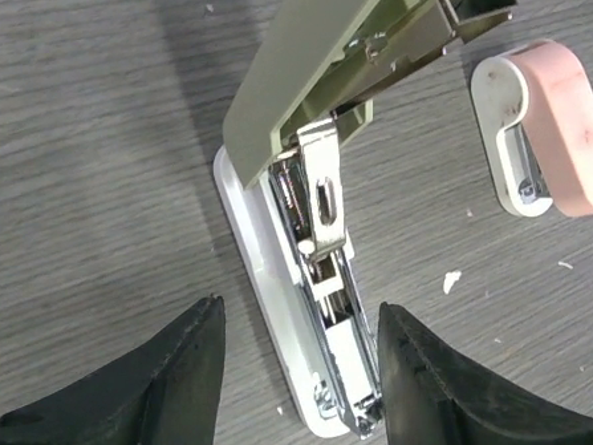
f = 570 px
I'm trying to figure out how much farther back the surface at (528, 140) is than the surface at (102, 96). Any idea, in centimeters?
5.1
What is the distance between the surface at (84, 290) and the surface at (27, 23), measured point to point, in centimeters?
7.3
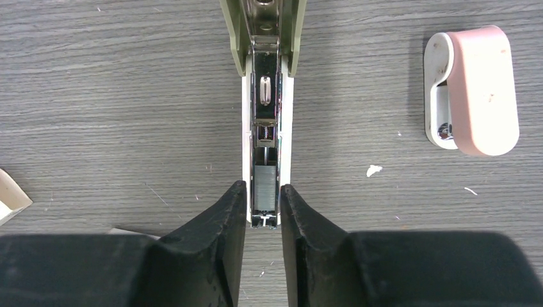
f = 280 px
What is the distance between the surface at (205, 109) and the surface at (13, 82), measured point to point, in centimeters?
12.3
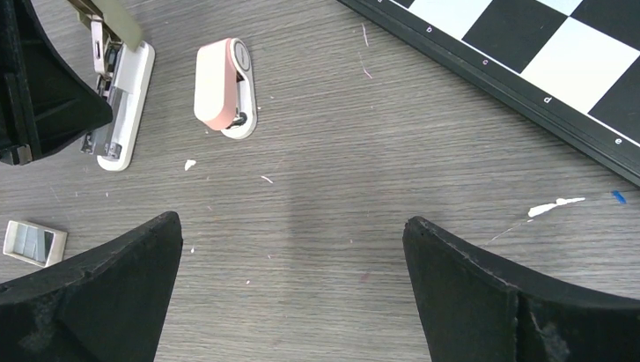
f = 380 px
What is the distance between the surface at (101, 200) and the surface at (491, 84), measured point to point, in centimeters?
29.2
